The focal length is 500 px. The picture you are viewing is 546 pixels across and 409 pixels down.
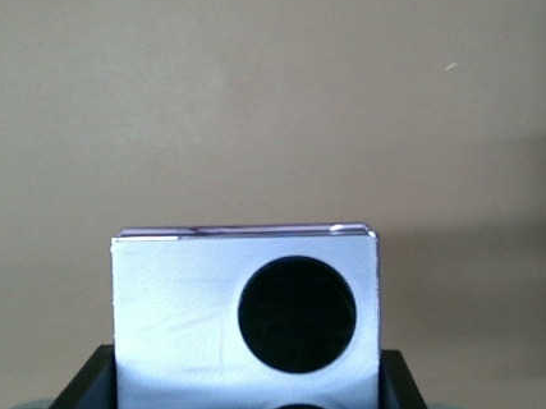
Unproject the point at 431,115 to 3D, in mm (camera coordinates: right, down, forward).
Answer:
(136, -76, 417)

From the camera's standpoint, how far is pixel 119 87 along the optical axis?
0.435 meters

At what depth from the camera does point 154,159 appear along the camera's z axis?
0.440 meters

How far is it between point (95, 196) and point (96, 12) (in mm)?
162

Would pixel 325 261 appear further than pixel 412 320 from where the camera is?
No

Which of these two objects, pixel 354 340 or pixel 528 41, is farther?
pixel 528 41

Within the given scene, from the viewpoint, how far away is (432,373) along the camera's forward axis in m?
0.443

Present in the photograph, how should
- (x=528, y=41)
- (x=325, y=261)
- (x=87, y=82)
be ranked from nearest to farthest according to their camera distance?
(x=325, y=261)
(x=528, y=41)
(x=87, y=82)

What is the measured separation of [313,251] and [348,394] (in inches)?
1.61

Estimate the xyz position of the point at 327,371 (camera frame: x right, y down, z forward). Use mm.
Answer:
(15, 46, 138)

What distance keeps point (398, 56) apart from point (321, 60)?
65 millimetres

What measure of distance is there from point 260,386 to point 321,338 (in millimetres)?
22

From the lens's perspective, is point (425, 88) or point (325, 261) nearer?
point (325, 261)

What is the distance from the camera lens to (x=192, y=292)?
5.45 inches

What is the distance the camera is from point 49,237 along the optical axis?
45.5 centimetres

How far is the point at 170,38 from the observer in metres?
0.427

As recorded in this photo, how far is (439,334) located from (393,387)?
33.8 cm

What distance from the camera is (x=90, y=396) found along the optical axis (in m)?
0.128

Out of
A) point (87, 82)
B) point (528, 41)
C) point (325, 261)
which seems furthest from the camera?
point (87, 82)

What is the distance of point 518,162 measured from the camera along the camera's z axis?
416 mm

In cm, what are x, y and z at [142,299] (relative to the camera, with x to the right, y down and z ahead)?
(-3.6, 2.6, 13.9)

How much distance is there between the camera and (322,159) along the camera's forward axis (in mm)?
428
